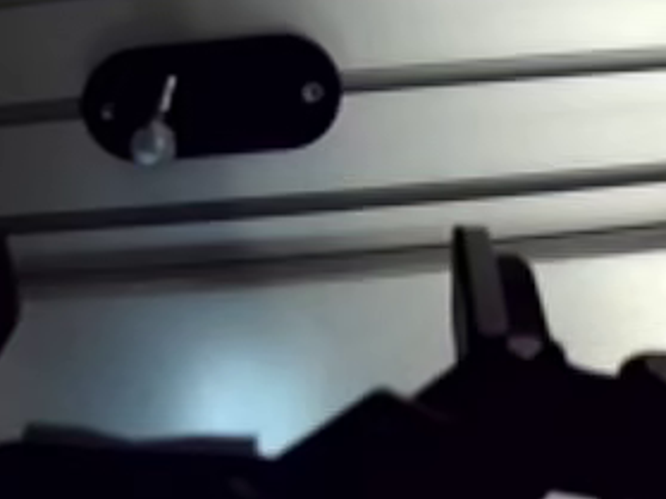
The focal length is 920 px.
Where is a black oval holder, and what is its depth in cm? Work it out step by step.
Pixel: (259, 91)
Opposite edges: (79, 111), (341, 86)
Apparent span = sqrt((341 - 79)**2 + (111 - 86)**2) = 263 px
Real span ~ 10.7 cm
Distance = focal length * real span / apparent span = 920 * 10.7 / 263 = 37.4 cm
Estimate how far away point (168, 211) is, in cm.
38.7
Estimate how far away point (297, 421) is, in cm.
40.1
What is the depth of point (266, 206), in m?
0.385
